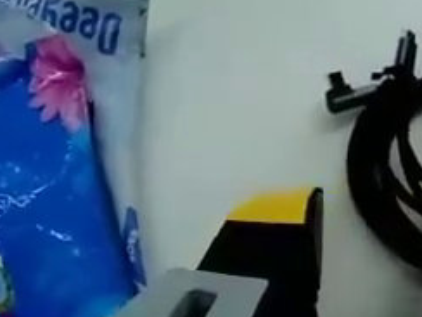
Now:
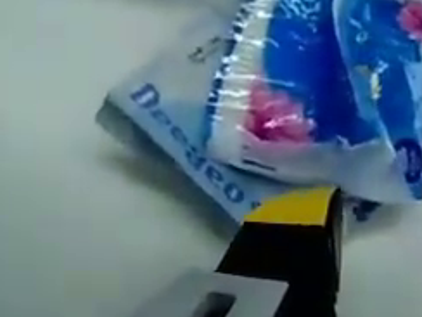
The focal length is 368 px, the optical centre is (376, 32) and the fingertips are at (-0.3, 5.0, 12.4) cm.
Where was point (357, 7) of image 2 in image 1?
out of view
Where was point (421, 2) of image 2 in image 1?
[52, 32]
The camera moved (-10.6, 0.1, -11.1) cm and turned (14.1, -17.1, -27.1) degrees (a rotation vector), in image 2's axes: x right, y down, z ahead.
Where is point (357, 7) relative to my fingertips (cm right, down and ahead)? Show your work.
Match in image 1: out of view, so can't triangulate
Estimated depth ~ 19.1 cm
Right of the camera = (x - centre x) * depth / focal length = (357 - 376) * 19.1 / 368 = -1.0 cm
Down from the camera = (y - centre y) * depth / focal length = (7 - 32) * 19.1 / 368 = -1.3 cm
Offset = (right, down, depth) - fingertips = (-1.0, -1.3, 19.1) - (-0.3, 5.0, 12.4) = (-0.7, -6.3, 6.7) cm
Between the fingers? no
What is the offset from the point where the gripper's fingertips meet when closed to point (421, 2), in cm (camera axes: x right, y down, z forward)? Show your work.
Match in image 1: (52, 32)
Lens distortion: too large to triangulate
Estimated depth ~ 24.1 cm
Right of the camera = (x - centre x) * depth / focal length = (421 - 376) * 24.1 / 368 = 2.9 cm
Down from the camera = (y - centre y) * depth / focal length = (2 - 32) * 24.1 / 368 = -2.0 cm
Offset = (right, down, depth) - fingertips = (2.9, -2.0, 24.1) - (-0.3, 5.0, 12.4) = (3.2, -7.0, 11.7) cm
Between the fingers? no
